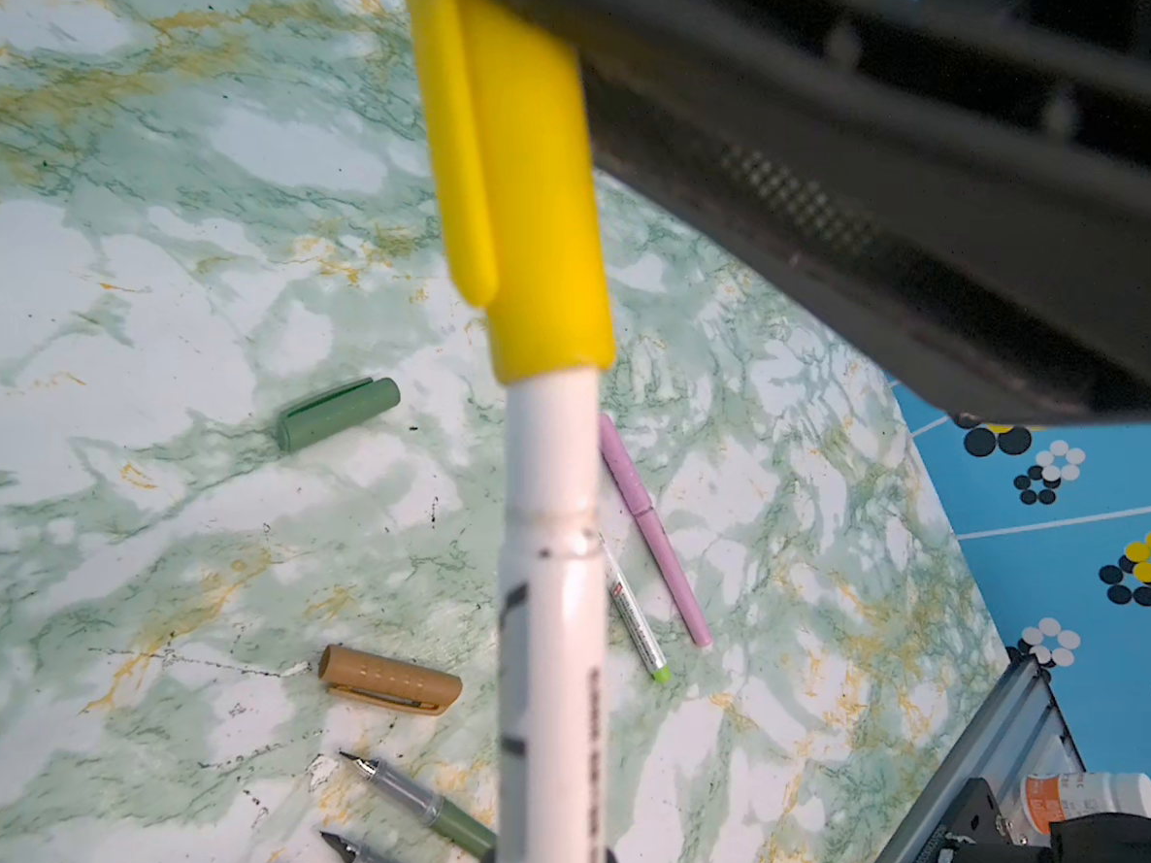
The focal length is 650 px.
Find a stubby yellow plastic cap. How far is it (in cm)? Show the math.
Location: (514, 168)
Opposite edges: (437, 178), (590, 155)
Apparent span = √((590 − 437)² + (178 − 155)²) = 155 px
Real span ≈ 1.3 cm
Depth = focal length × real span / apparent span = 650 × 1.3 / 155 = 5.5 cm
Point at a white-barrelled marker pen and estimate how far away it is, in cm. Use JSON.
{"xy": [551, 673], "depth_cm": 5.5}
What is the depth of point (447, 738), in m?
0.273
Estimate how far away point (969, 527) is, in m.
0.679
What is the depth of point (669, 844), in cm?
32.3
